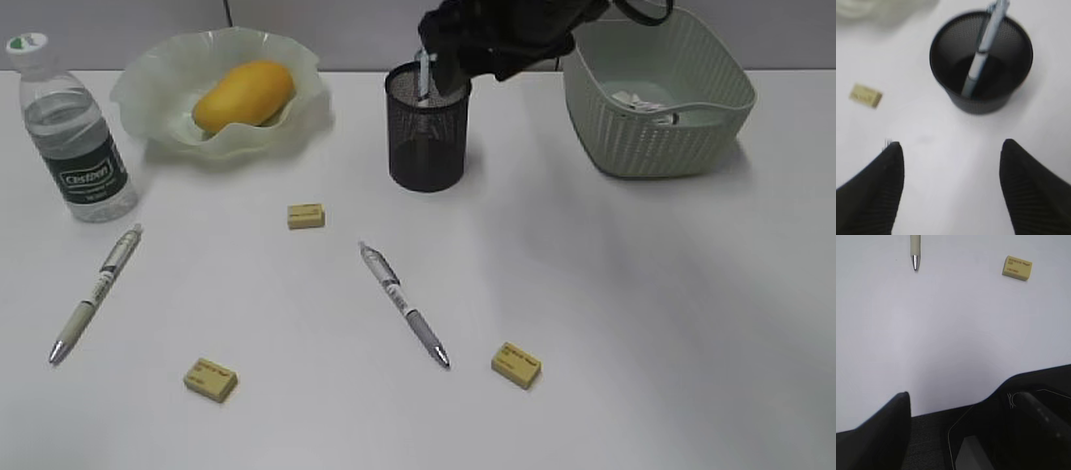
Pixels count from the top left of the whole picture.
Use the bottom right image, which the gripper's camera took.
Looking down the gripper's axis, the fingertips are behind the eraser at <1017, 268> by 0.211m.
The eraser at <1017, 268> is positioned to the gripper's right.
